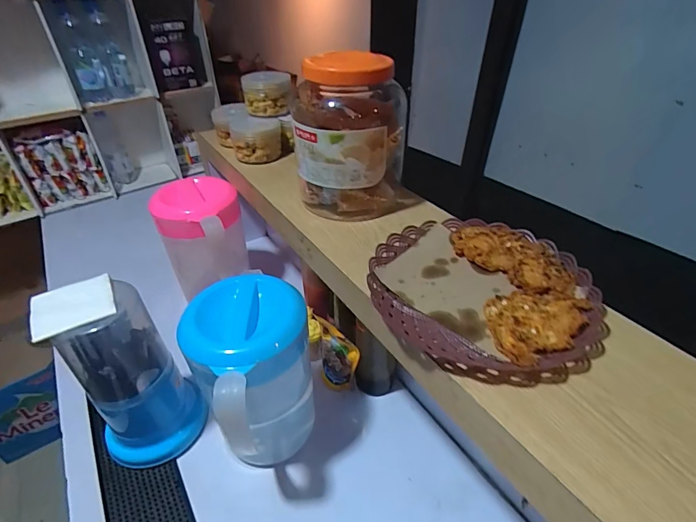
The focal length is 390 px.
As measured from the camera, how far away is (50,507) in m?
1.334

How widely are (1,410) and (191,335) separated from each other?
4.229 feet

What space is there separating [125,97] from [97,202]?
13.24 inches

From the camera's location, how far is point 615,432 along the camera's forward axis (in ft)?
1.019

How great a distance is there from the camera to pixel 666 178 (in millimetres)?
1837

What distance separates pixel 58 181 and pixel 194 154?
1.280 ft

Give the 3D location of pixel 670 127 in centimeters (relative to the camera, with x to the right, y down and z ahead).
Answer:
(138.8, -57.4, 169.3)

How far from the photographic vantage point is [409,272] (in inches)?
17.90

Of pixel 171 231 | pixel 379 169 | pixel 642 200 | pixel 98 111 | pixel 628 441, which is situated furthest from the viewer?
pixel 642 200

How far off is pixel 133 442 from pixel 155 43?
1024 mm

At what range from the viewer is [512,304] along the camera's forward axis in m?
0.403

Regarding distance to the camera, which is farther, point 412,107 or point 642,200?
point 412,107

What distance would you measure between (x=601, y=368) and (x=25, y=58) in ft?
4.401

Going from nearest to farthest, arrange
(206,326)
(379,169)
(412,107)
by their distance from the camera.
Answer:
1. (206,326)
2. (379,169)
3. (412,107)

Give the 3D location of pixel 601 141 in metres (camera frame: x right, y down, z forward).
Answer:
(1.161, -0.547, 1.802)

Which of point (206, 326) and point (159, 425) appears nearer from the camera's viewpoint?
point (206, 326)

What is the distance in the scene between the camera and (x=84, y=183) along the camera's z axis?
1178 mm

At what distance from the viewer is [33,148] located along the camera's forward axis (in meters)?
1.066

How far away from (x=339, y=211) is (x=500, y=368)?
0.305 meters

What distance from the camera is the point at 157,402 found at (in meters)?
0.555

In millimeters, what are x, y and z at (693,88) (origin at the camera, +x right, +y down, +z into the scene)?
(1379, -689, 1566)

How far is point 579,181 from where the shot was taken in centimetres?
194.5
